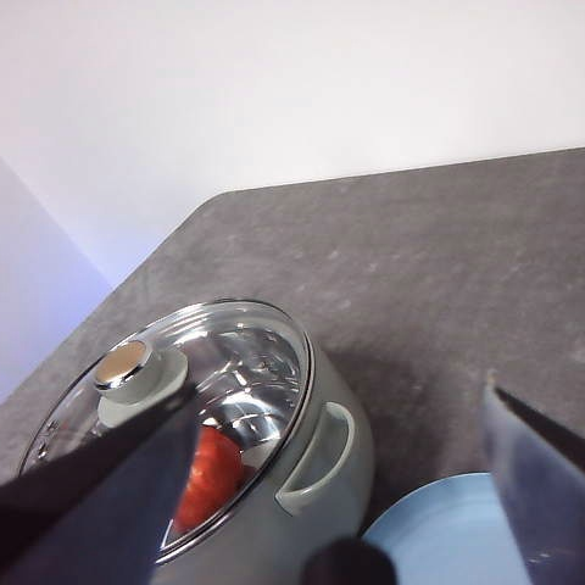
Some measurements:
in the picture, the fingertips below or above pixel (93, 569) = Above.
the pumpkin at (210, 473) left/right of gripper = Left.
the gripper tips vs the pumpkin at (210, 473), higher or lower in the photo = Higher.
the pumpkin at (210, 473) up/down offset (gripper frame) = 200 mm down.
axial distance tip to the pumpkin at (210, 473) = 214 mm.
